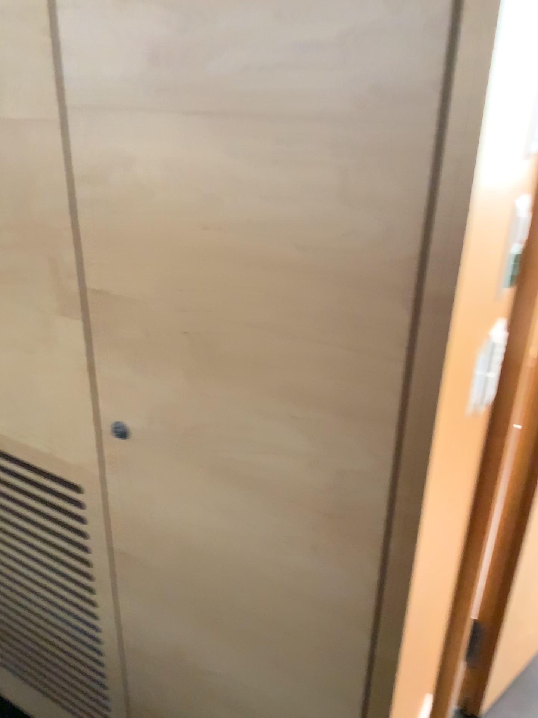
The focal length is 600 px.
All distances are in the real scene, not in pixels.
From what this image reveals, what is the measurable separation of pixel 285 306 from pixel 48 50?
482mm

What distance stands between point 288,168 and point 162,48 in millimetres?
219

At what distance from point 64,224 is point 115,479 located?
45 cm

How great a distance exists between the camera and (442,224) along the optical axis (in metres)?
0.63

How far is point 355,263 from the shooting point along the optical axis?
0.69 m

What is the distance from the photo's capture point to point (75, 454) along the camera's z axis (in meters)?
1.11

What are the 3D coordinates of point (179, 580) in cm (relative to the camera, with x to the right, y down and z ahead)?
(-16, 41, 108)

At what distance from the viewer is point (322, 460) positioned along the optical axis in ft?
2.67

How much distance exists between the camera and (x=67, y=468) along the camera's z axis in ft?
3.74

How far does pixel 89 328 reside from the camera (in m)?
0.96

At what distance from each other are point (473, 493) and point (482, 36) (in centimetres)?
95

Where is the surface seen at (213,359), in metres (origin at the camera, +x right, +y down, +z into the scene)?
(-0.08, 0.01, 0.85)

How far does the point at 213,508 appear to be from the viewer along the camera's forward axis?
960 mm

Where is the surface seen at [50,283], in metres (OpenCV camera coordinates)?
(-0.36, -0.11, 0.98)

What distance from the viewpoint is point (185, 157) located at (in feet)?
2.49

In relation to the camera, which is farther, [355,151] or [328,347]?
[328,347]

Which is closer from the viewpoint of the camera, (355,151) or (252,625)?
(355,151)

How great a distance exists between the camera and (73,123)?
0.84 meters

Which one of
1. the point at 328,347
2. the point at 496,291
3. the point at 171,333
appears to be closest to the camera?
the point at 328,347

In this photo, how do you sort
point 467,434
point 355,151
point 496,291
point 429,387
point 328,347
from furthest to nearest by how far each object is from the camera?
1. point 467,434
2. point 496,291
3. point 328,347
4. point 429,387
5. point 355,151

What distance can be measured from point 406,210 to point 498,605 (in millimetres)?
1289

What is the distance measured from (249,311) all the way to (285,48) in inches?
12.4

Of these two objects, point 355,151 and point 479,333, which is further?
point 479,333
